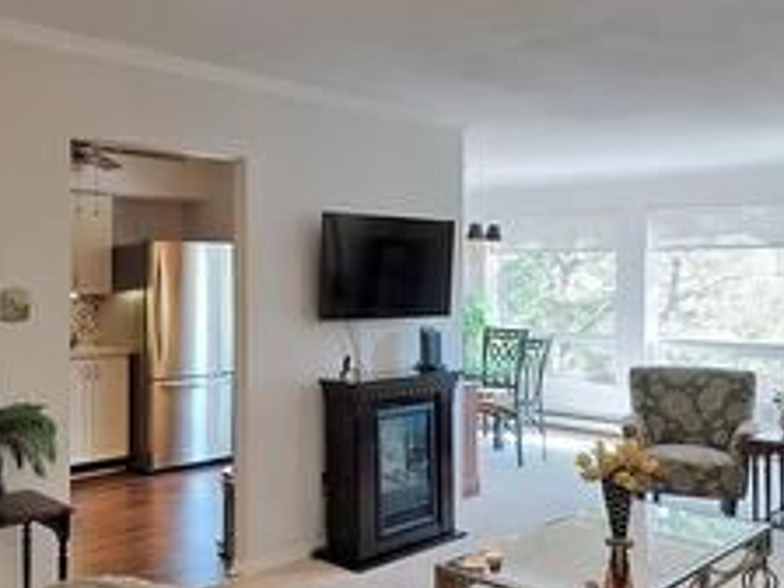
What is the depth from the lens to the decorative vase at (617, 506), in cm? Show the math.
Opposite edges: (612, 481), (621, 539)
Actual size across the view ≈ 20.1 cm
Apparent size = √((621 − 612)² + (539 − 481)²) = 59 px
Focal length ≈ 870 px
Depth = focal length × actual size / apparent size = 870 × 20.1 / 59 = 296.4 cm
